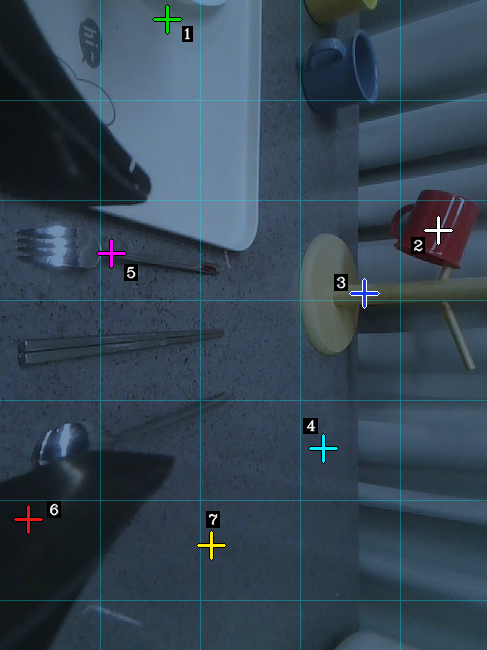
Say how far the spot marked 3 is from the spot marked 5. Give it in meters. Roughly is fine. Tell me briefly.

Roughly 0.34 metres.

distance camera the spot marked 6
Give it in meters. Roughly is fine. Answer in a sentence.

The spot marked 6 sits about 0.08 metres away.

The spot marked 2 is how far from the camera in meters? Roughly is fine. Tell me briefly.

Looks like 0.52 metres.

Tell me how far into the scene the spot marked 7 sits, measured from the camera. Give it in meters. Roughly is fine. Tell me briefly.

0.43 metres or so.

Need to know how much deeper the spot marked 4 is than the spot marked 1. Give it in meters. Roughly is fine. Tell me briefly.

0.21 metres.

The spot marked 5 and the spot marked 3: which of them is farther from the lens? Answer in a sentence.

The spot marked 3 lies farther out.

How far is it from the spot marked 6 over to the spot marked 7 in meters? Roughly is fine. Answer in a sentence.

It's about 0.38 metres.

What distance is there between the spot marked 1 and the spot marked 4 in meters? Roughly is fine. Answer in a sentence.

I get 0.46 metres.

